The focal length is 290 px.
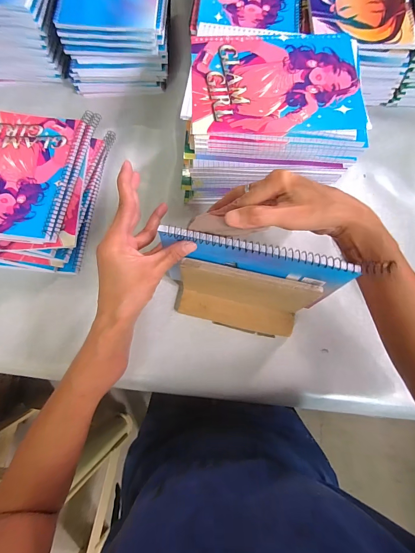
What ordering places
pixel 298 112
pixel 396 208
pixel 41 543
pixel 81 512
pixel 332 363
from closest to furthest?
pixel 41 543 < pixel 298 112 < pixel 332 363 < pixel 396 208 < pixel 81 512

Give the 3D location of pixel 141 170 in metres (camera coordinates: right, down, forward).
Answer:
(-0.111, -0.178, 0.482)

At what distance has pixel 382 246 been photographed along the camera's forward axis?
0.907ft

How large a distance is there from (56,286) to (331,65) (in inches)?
18.25

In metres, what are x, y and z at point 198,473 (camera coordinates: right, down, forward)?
(-0.011, 0.206, 0.318)

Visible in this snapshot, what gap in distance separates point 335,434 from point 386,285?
3.411 feet

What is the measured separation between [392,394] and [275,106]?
396 mm

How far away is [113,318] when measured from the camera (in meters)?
0.275

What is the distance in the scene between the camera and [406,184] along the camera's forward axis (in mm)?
489

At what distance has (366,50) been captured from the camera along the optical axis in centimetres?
42.6

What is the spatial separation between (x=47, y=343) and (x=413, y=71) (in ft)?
2.278

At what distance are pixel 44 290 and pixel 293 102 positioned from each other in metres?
0.414

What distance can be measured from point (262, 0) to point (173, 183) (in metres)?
0.299

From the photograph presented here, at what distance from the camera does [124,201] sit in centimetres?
27.7

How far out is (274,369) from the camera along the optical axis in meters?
0.406

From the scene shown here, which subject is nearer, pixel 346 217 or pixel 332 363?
pixel 346 217

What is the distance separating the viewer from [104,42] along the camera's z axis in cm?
43.6

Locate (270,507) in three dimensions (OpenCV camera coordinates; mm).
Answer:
(53, 197, 261)

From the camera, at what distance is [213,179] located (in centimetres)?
39.6

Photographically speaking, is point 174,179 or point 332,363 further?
point 174,179

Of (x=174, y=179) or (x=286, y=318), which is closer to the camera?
(x=286, y=318)

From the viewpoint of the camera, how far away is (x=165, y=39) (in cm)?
45.8

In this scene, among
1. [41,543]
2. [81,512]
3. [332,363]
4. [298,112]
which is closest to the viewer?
[41,543]
